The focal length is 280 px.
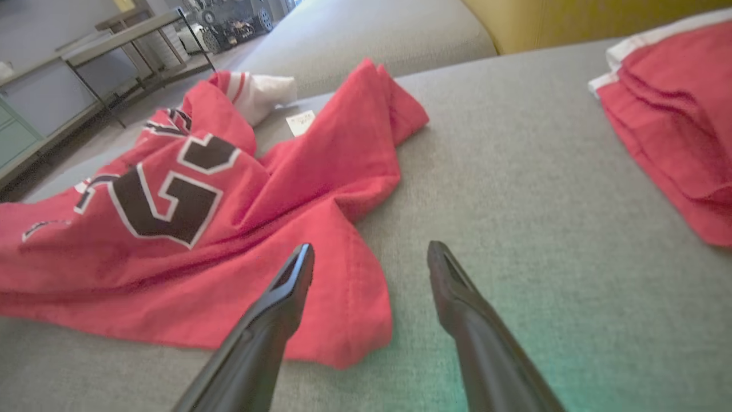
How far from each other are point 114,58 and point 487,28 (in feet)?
9.49

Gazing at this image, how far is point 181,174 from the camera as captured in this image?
15.3 cm

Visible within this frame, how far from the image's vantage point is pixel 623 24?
354 millimetres

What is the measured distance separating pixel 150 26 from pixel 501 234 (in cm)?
236.6

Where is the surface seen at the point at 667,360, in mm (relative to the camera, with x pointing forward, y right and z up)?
(90, 102, -45)

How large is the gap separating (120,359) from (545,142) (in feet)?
0.89

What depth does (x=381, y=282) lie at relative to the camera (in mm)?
126

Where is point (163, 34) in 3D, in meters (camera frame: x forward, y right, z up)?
(2.521, -1.886, 1.813)

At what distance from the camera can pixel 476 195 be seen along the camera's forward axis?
0.15 m

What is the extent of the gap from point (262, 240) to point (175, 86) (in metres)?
2.76

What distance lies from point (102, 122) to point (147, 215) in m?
2.93

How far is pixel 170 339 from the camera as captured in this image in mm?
145

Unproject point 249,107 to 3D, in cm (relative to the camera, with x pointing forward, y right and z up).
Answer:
(26.6, -11.1, 11.5)

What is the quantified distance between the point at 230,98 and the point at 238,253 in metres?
0.16

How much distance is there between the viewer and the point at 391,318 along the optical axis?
11.7 centimetres

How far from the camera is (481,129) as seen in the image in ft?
0.62

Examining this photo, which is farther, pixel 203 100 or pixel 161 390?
pixel 203 100

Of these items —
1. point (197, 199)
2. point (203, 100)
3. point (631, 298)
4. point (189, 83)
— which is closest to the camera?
point (631, 298)

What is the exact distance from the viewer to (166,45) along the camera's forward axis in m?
2.59

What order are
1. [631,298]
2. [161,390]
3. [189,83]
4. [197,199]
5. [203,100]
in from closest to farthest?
[631,298], [161,390], [197,199], [203,100], [189,83]

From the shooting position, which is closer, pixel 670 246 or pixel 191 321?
pixel 670 246

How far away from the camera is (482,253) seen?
13.0 cm

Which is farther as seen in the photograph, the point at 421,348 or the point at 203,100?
the point at 203,100
